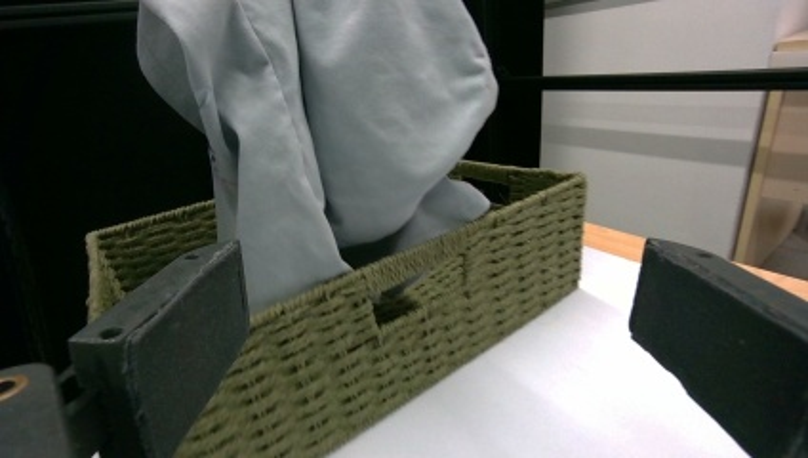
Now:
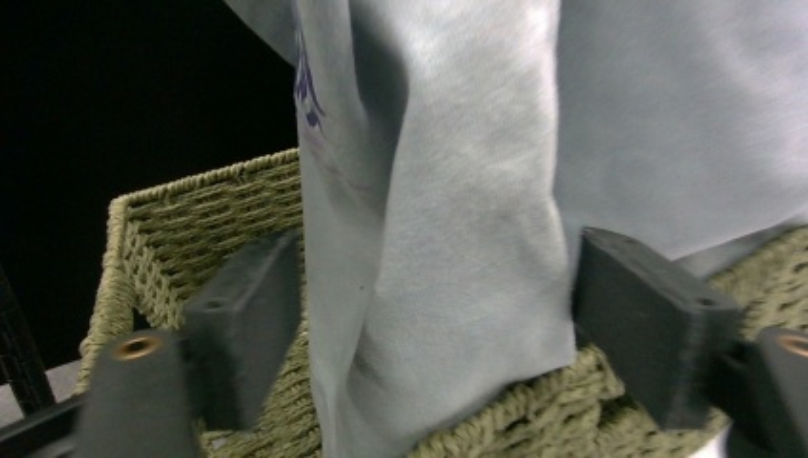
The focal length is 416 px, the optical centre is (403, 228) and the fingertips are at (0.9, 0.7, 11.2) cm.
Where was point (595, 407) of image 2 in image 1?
[367, 301]
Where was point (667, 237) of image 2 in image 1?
[383, 206]
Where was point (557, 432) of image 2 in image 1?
[347, 311]
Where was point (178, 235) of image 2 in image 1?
[134, 260]
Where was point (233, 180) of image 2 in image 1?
[177, 220]
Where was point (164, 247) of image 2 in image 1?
[123, 269]
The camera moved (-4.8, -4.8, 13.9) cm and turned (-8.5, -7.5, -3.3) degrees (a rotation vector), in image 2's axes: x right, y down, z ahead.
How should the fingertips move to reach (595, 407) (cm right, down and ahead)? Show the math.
Same point in image 1: (367, 301)
Lens distortion: small
With the camera's turn undone = (367, 301) rotated by (8.5, 7.5, 3.3) degrees = (419, 238)
Parallax in x = 419 − 595 = -176 px
Pixels from centre = 419 − 403 = 16 px
Depth = (focal length × move right − pixels from centre × move ahead) ÷ parallax = (416 × (-4.8) − 16 × 13.9) ÷ (-176) = (-1996.8 − 222.4) ÷ (-176) = -2219.2 ÷ (-176) = 12.6 cm
Right of the camera = (x − centre x) × depth ÷ focal length = (595 − 403) × 12.6 ÷ 416 = 5.8 cm
Down from the camera = (y − centre y) × depth ÷ focal length = (407 − 228) × 12.6 ÷ 416 = 5.4 cm
Offset = (right, down, depth) − fingertips = (5.8, 5.4, 12.6) − (0.9, 0.7, 11.2) = (4.9, 4.7, 1.4) cm
Between the fingers? no
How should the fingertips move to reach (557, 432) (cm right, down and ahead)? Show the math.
Same point in image 1: (347, 311)
Lens distortion: small
With the camera's turn undone = (347, 311) rotated by (8.5, 7.5, 3.3) degrees = (400, 246)
Parallax in y = 246 − 432 = -186 px
Pixels from centre = 246 − 228 = 18 px
Depth = (focal length × move down − pixels from centre × move ahead) ÷ parallax = (416 × (-4.8) − 18 × 13.9) ÷ (-186) = (-1996.8 − 250.2) ÷ (-186) = -2247 ÷ (-186) = 12.1 cm
Right of the camera = (x − centre x) × depth ÷ focal length = (557 − 403) × 12.1 ÷ 416 = 4.5 cm
Down from the camera = (y − centre y) × depth ÷ focal length = (432 − 228) × 12.1 ÷ 416 = 5.9 cm
Offset = (right, down, depth) − fingertips = (4.5, 5.9, 12.1) − (0.9, 0.7, 11.2) = (3.6, 5.2, 0.9) cm
Between the fingers? no
